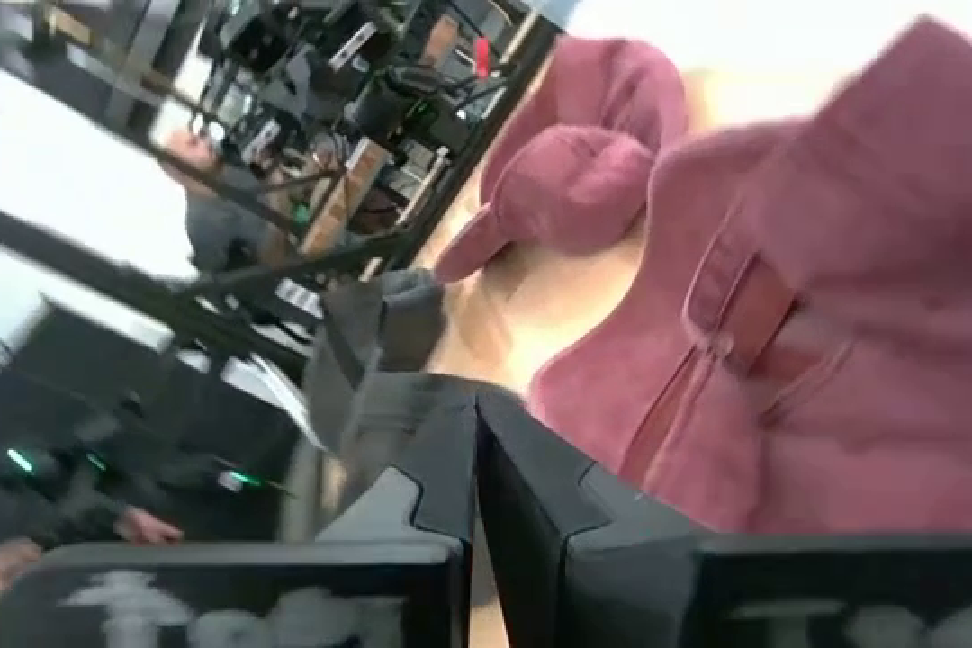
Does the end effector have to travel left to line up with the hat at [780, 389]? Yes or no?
no
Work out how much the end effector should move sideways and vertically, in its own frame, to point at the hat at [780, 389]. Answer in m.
0.122 m right / 0.045 m down
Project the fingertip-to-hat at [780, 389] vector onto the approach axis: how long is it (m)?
0.100 m
